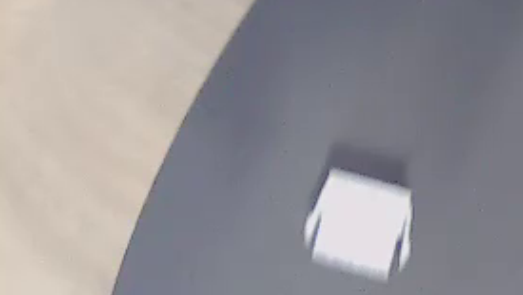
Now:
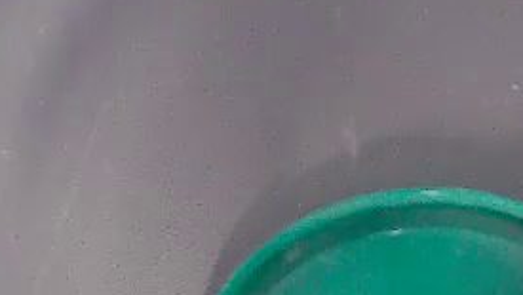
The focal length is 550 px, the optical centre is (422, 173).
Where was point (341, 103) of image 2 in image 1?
out of view
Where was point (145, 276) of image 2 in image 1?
out of view
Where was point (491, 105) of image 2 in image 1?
out of view
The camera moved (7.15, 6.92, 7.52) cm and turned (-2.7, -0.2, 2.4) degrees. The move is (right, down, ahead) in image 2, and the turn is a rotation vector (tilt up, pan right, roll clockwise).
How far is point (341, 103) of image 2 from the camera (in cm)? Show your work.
In image 1: out of view, so can't triangulate
Depth: about 8.9 cm
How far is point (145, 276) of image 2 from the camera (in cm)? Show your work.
In image 1: out of view, so can't triangulate
Depth: about 8.7 cm
